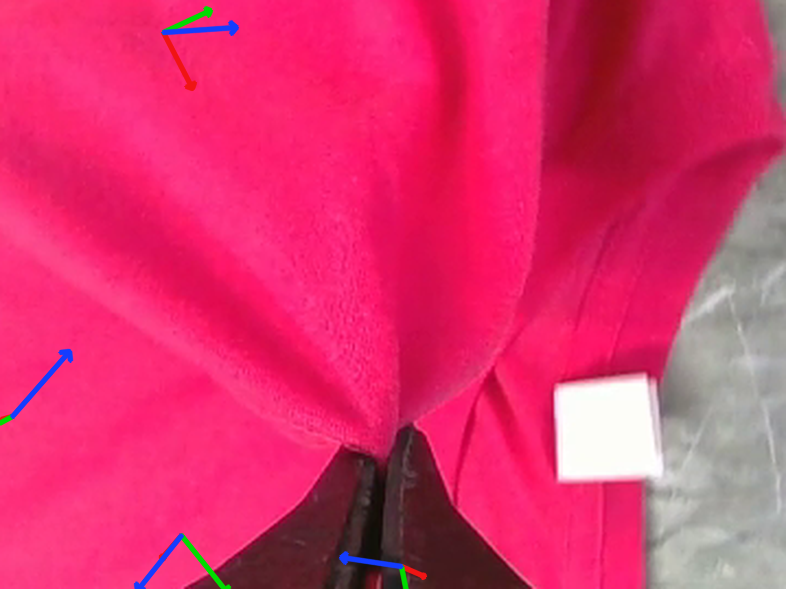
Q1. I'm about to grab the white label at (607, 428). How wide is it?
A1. ~2.8 cm.

